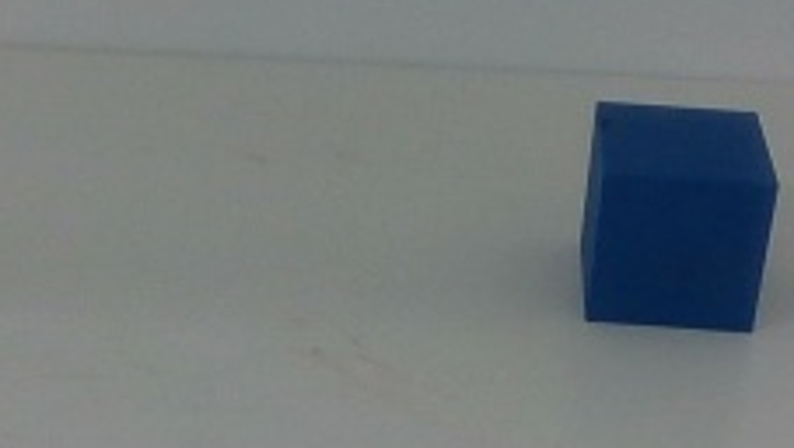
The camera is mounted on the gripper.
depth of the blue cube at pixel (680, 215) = 451 mm.
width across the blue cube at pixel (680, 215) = 52 mm.
